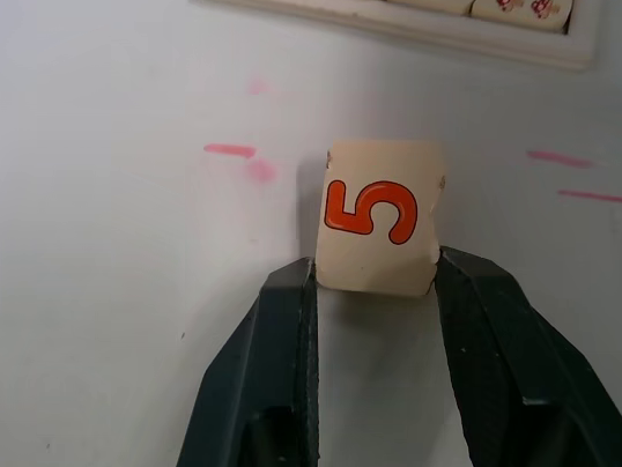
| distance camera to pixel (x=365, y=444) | 0.092 m |
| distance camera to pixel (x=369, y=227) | 0.098 m |
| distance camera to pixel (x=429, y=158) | 0.099 m |
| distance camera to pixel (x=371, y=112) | 0.126 m |
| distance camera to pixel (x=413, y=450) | 0.090 m |
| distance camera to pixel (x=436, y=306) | 0.103 m |
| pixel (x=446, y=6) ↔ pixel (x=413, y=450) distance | 0.124 m |
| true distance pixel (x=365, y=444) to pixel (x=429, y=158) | 0.062 m |
